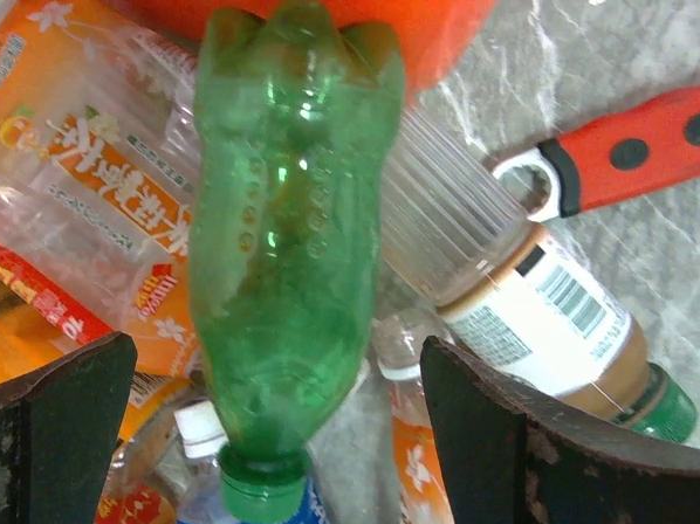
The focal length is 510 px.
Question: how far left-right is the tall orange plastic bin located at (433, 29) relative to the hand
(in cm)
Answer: right: 4.9 cm

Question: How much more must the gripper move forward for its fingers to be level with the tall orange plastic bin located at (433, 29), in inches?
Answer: about 3.2 in

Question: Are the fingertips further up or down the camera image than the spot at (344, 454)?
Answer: up

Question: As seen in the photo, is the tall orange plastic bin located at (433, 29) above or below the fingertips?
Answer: above

